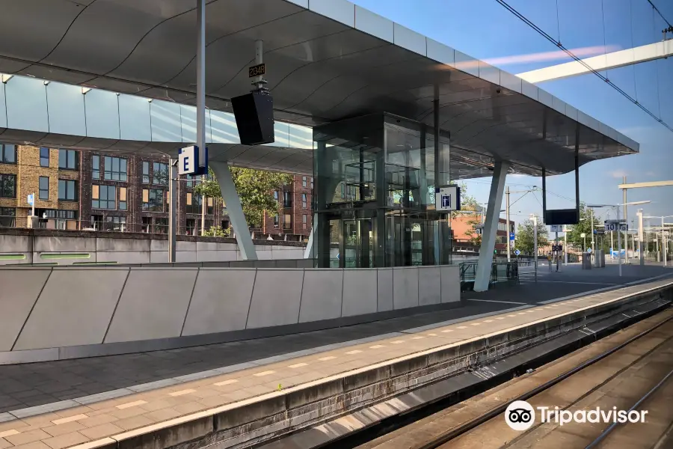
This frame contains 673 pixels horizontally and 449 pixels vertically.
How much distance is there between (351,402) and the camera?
23.6ft

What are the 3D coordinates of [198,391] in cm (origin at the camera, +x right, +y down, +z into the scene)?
(-169, 205, 647)

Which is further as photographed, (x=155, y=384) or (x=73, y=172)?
(x=73, y=172)

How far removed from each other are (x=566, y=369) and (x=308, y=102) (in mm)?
9595

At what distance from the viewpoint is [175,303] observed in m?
9.34

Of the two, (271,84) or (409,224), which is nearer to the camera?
(271,84)

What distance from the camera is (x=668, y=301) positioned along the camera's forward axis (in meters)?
24.3

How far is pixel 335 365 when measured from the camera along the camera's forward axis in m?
7.91

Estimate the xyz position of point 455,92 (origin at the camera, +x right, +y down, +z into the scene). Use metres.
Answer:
(3.29, -3.64, 14.55)

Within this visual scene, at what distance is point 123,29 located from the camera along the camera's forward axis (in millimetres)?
9992

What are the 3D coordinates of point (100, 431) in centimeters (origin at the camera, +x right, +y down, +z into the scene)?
(-224, 197, 502)

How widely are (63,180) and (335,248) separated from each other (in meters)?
49.0

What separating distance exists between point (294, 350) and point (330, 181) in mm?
8828

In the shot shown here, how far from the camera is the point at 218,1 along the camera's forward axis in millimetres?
9000

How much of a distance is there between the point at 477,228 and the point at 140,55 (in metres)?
46.1

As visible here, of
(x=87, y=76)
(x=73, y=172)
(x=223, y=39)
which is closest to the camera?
(x=223, y=39)

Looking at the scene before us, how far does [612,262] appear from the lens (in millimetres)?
71625

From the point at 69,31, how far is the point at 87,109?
28.9ft

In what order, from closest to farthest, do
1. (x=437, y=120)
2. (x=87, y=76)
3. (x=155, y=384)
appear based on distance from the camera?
(x=155, y=384)
(x=87, y=76)
(x=437, y=120)

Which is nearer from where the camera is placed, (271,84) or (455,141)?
(271,84)

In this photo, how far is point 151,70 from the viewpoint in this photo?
485 inches

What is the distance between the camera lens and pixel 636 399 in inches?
329

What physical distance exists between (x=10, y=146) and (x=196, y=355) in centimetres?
5472
